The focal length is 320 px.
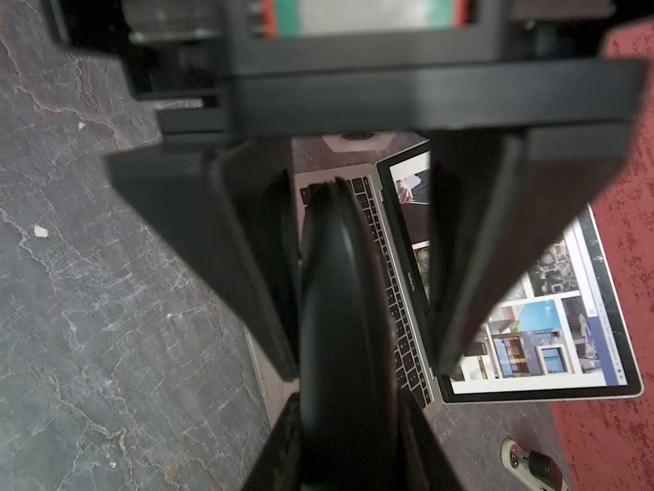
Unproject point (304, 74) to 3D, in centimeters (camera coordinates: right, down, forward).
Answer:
(-0.3, -2.4, 4.8)

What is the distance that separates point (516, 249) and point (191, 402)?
0.282 metres

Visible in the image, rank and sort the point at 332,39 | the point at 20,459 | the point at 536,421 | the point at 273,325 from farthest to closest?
the point at 536,421
the point at 20,459
the point at 273,325
the point at 332,39

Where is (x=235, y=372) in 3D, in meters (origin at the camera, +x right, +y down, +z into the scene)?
(-0.079, 0.102, 0.294)

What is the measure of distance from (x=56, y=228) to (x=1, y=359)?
0.082 m

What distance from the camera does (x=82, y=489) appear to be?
23.3cm

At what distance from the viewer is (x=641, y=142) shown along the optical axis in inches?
15.95

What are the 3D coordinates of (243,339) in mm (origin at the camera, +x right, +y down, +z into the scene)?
(-75, 78, 302)

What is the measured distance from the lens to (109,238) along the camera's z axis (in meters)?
0.259

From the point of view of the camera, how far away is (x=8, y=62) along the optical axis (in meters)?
0.241

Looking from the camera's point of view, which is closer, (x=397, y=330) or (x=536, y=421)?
(x=397, y=330)

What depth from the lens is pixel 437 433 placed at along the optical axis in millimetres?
414

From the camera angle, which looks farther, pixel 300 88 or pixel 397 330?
pixel 397 330

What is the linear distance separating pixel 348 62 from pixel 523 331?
39.5 cm

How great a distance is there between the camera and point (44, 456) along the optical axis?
225mm

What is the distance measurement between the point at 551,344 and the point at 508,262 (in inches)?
14.26

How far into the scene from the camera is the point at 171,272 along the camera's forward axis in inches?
10.97

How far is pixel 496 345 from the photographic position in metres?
0.372

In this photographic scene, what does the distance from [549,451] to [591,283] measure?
39.2cm

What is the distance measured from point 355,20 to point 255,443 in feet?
1.054

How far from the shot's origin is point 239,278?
0.069 m

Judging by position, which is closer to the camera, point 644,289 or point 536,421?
point 644,289

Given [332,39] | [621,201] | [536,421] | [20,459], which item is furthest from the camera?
[536,421]
